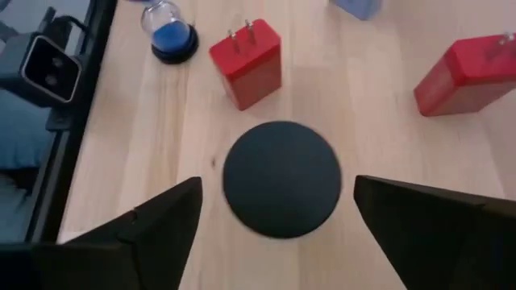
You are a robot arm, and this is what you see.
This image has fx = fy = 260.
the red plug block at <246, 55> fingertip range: 10 cm
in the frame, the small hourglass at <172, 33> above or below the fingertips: above
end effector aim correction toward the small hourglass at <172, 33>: 9 cm left, then 7 cm up
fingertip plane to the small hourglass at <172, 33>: 15 cm
